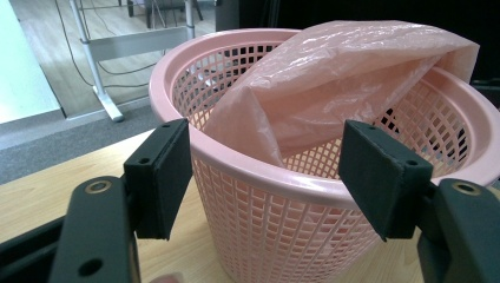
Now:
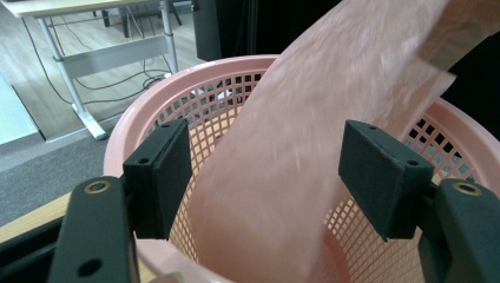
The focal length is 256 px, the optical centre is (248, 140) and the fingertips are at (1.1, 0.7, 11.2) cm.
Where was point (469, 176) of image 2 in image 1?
[464, 140]
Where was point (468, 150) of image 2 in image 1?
[466, 114]
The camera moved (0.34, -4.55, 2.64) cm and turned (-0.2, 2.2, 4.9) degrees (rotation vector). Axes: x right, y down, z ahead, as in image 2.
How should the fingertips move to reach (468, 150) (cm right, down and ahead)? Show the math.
In image 1: (466, 114)
Lens distortion: small
With the camera's turn undone = (466, 114) rotated by (0.2, -2.2, -4.9) degrees = (447, 96)
Shift in y = 96 - 150 = -54 px
Pixels from centre = 96 - 140 = -44 px
Depth = (focal length * move down - pixels from centre * move ahead) / shift = (256 * (-4.55) - (-44) * 2.64) / (-54) = (-1164.8 - (-116.16)) / (-54) = -1048.64 / (-54) = 19.4 cm
Right of the camera: about 16.9 cm
Down from the camera: about 0.7 cm
Offset = (right, down, depth) - fingertips = (16.9, 0.7, 19.4) - (1.1, 0.7, 11.2) = (15.8, 0.0, 8.2) cm
Between the fingers? no
